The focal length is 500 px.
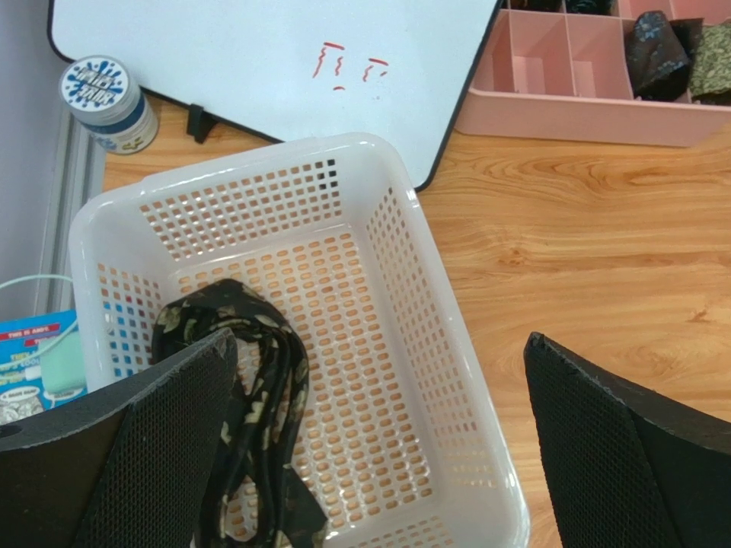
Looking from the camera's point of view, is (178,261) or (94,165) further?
(94,165)

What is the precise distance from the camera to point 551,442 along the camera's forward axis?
0.401 feet

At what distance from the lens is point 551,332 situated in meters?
0.475

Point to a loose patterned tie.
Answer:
[231, 314]

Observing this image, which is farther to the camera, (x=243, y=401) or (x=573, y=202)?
(x=573, y=202)

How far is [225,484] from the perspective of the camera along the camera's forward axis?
1.271 feet

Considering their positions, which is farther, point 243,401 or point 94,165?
point 94,165

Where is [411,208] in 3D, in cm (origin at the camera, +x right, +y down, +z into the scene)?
(3.7, -5.2, 39.1)

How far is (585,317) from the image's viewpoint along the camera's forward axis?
0.481m

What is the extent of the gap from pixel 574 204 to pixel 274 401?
1.191ft

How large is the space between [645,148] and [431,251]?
12.94 inches

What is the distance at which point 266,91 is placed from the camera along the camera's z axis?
1.579 ft

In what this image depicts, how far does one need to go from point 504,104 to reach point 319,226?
0.698ft

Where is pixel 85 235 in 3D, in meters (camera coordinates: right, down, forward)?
(-0.208, -0.029, 0.373)

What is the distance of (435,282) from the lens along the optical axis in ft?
1.227

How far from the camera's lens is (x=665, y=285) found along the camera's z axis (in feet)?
1.620

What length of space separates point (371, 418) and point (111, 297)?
0.778 feet

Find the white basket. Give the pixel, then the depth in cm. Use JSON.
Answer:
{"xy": [242, 171], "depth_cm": 39.9}

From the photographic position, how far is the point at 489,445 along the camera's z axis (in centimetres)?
34.2
